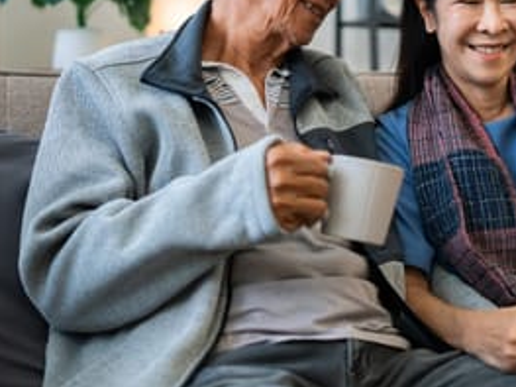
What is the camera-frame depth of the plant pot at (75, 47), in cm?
317.8
